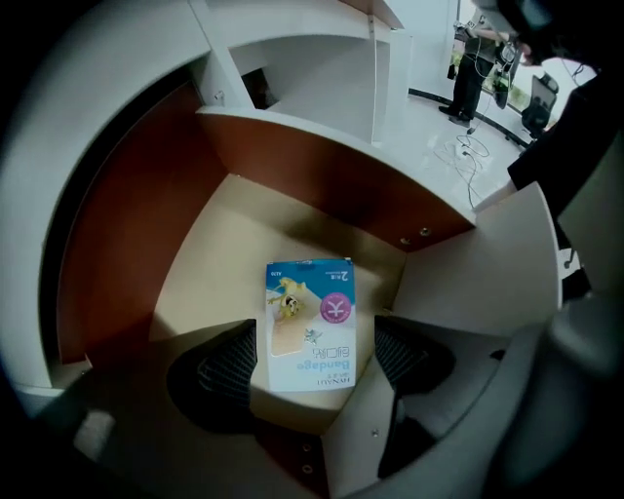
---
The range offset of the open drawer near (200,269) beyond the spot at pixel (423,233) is 2.3 centimetres.
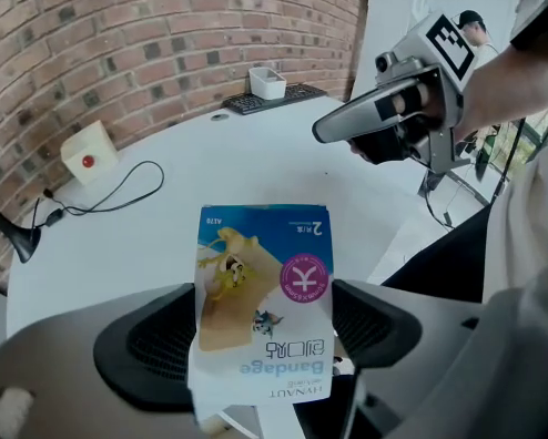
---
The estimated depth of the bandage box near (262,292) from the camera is 9.8 centimetres.
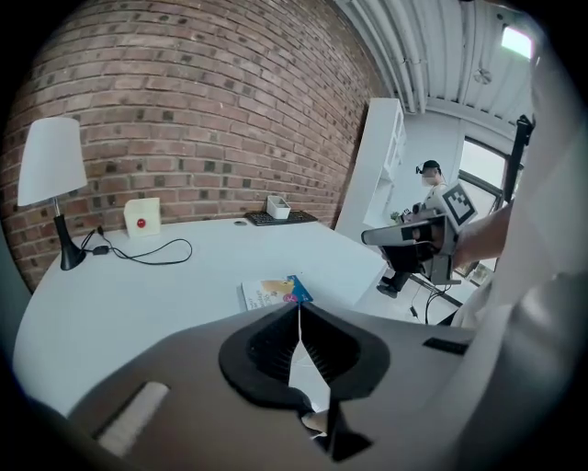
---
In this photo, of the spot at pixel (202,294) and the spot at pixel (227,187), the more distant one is the spot at pixel (227,187).
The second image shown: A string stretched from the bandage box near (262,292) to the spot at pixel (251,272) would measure 1.4 centimetres.
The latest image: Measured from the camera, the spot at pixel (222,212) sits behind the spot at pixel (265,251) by 16.4 centimetres.
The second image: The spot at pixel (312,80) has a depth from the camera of 69.0 centimetres.
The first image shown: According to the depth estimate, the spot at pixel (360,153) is 8.9 centimetres from the camera.
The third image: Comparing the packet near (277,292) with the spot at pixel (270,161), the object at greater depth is the spot at pixel (270,161).
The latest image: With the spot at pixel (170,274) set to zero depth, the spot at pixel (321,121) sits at 50.2 centimetres.
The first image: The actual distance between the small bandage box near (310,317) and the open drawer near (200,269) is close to 14.3 centimetres.
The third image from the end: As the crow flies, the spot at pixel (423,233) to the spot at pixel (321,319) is 13.6 centimetres.
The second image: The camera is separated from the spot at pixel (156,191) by 26.9 centimetres.
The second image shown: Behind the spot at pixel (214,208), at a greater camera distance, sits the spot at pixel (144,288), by 7.4 centimetres.
